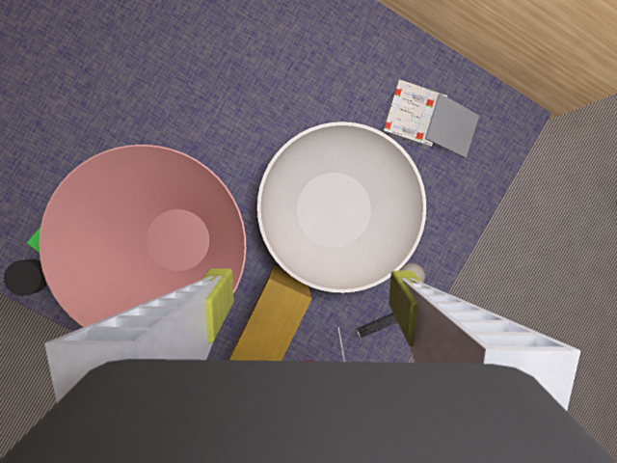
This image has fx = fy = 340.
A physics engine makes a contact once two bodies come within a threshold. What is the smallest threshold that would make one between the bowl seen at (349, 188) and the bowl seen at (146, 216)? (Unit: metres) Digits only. 0.029
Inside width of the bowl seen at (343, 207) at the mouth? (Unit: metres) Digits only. 0.229
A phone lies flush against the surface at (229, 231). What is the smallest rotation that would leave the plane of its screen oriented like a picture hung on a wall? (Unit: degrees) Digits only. 30
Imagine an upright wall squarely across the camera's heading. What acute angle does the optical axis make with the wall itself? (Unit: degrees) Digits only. 4
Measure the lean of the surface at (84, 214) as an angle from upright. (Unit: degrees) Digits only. 29
